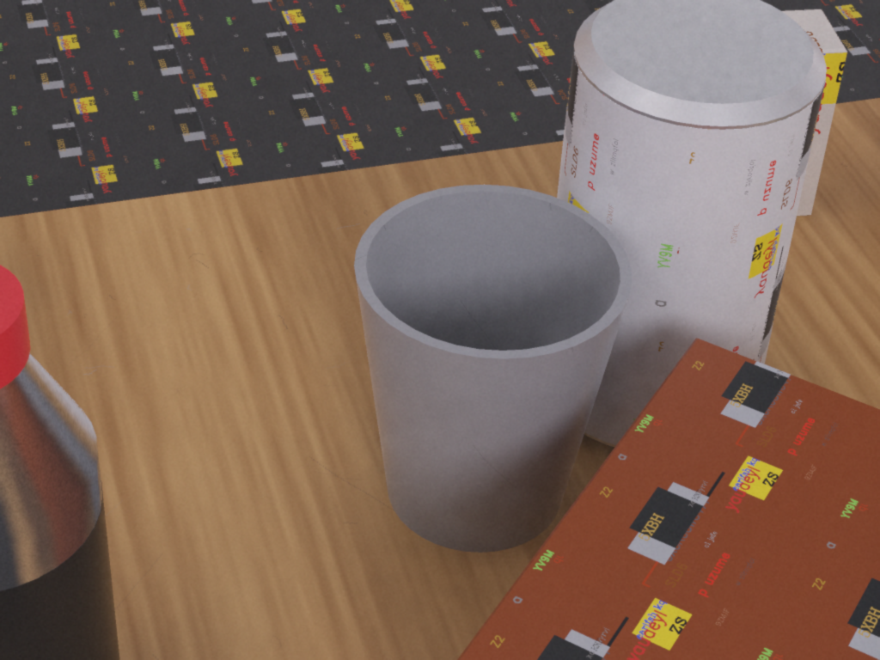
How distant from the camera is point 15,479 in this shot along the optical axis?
368 millimetres

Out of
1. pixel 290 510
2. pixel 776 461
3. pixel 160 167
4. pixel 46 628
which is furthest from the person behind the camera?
pixel 160 167

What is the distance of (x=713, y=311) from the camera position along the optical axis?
497 millimetres

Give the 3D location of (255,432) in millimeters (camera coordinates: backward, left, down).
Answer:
(-536, 54, 30)

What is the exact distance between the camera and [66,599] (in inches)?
15.42

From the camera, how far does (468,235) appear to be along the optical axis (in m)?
0.502

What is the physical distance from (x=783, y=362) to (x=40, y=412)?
272mm

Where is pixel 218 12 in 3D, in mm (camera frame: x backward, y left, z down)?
(-2466, 297, -426)

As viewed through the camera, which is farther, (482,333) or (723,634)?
(482,333)

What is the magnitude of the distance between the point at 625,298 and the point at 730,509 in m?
0.065

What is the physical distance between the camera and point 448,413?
18.20 inches

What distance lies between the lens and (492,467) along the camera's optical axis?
47.6cm

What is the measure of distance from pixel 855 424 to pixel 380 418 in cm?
12.4

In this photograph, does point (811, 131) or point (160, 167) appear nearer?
point (811, 131)

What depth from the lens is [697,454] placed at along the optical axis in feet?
1.443

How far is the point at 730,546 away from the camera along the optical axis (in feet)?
1.369

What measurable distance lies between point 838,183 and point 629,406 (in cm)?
16.8
